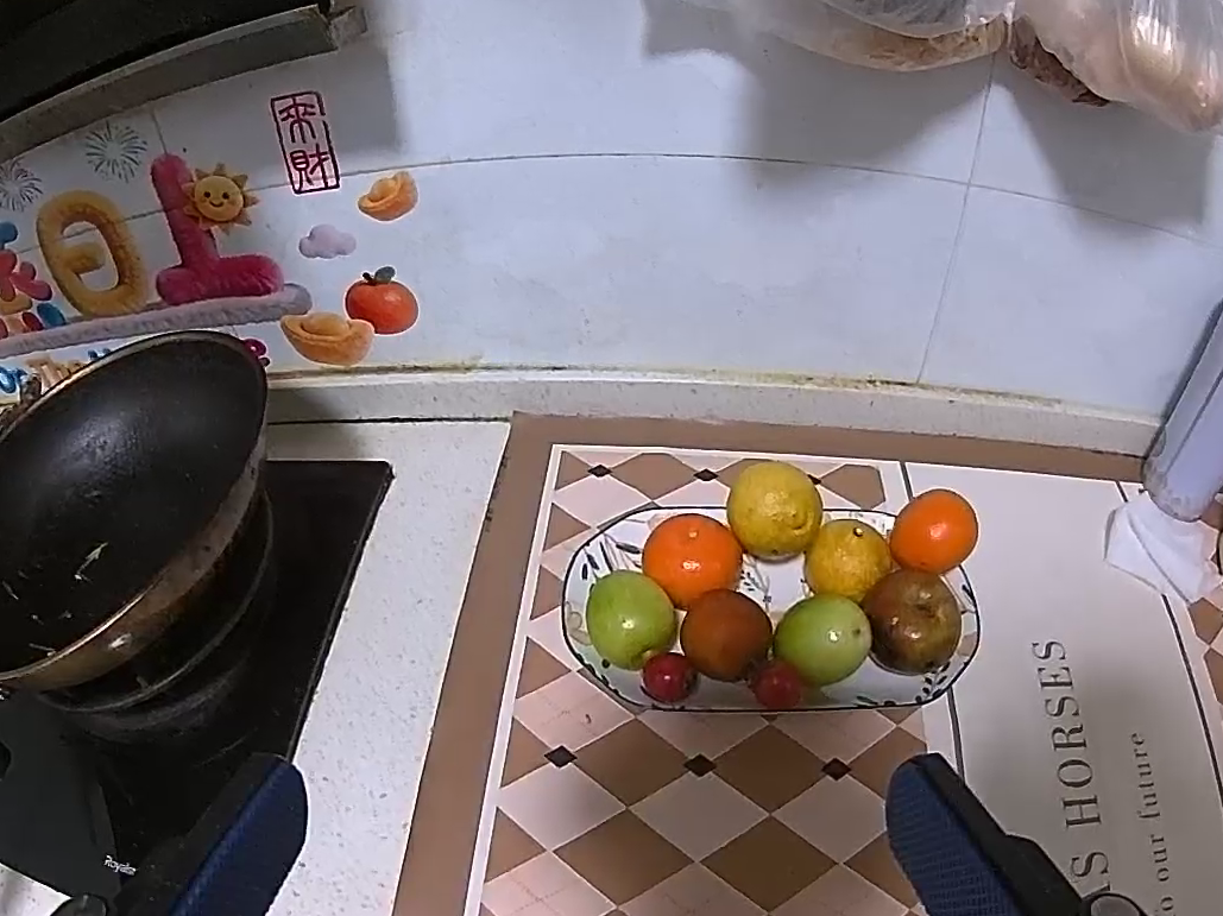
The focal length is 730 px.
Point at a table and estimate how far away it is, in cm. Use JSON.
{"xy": [422, 503], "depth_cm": 56.7}
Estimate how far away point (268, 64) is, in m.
0.32
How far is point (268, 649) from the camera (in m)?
0.48
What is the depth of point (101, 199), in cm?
46.2
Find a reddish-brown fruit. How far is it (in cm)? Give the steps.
Pixel: (725, 632)
Edges: (693, 668), (755, 603)
Size in the image = √((755 − 693)² + (668 − 603)²) = 90 px
Real size ≈ 5.3 cm
Distance from the camera = focal length × real size / size in the image = 730 × 5.3 / 90 = 43.0 cm
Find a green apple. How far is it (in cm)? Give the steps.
Pixel: (626, 619)
Edges: (599, 579), (652, 652)
Size in the image = √((652 − 599)² + (652 − 579)²) = 90 px
Real size ≈ 5.4 cm
Distance from the camera = focal length × real size / size in the image = 730 × 5.4 / 90 = 43.8 cm
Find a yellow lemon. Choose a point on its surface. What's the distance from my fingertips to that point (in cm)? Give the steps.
Where the fingertips would meet: at (592, 739), depth ≈ 13.1 cm
Yellow lemon: at (774, 507), depth ≈ 44.2 cm
Forward = object depth − fingertip depth = 44.2 − 13.1 = 31.1 cm
Right of the fingertips ≈ 11.2 cm
Down from the fingertips ≈ -6.1 cm
Total distance = √(forward² + right² + down²) = √(31.1² + 11.2² + (-6.1)²) = 33.6 cm
